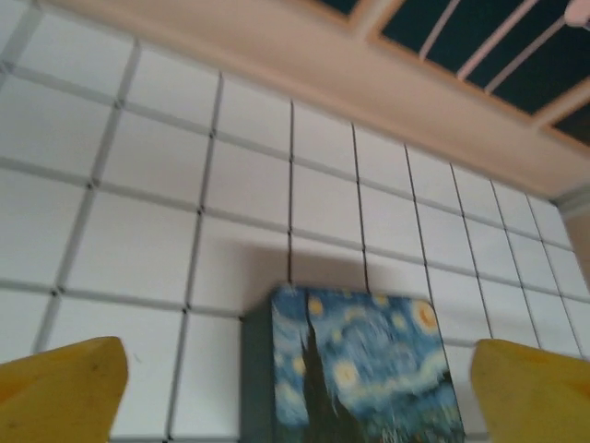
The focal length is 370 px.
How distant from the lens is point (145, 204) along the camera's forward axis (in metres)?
0.340

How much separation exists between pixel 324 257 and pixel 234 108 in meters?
0.210

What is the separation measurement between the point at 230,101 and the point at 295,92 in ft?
0.354

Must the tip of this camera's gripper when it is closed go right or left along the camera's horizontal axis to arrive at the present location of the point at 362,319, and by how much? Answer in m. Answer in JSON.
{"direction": "right", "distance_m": 0.056}

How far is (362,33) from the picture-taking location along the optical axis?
1.488 ft

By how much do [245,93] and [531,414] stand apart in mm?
453

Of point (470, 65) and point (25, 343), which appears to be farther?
point (470, 65)

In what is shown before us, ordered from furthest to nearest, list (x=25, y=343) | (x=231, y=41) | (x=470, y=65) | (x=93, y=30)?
(x=470, y=65)
(x=231, y=41)
(x=93, y=30)
(x=25, y=343)

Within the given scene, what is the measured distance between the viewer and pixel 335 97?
0.532 meters

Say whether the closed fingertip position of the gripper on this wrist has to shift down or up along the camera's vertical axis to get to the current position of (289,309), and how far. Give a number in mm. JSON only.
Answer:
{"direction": "down", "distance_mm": 31}

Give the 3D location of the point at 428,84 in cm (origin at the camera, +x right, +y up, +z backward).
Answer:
(19.4, 20.0, -52.0)

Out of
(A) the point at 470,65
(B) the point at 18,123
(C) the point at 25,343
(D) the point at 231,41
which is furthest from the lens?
(A) the point at 470,65

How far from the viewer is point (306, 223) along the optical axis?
418 mm

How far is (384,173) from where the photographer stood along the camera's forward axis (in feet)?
1.709

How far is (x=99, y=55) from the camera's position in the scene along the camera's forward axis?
0.386 m

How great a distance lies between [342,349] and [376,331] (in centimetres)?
3.9

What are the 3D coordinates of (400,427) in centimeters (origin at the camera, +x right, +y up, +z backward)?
(8.1, -15.5, -27.4)

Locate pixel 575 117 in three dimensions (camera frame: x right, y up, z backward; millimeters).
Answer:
(451, 169, -576)

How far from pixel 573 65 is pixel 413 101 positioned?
0.213 m

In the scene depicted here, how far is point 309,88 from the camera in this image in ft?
1.694

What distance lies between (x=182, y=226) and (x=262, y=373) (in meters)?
0.158

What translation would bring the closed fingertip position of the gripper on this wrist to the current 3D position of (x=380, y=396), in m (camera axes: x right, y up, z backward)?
(0.065, -0.098, -0.184)

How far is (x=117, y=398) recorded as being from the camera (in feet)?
0.299

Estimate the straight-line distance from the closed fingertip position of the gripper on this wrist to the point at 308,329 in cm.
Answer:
18.8

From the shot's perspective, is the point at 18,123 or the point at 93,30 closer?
the point at 18,123

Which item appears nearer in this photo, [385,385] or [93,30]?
[385,385]

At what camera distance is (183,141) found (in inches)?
15.31
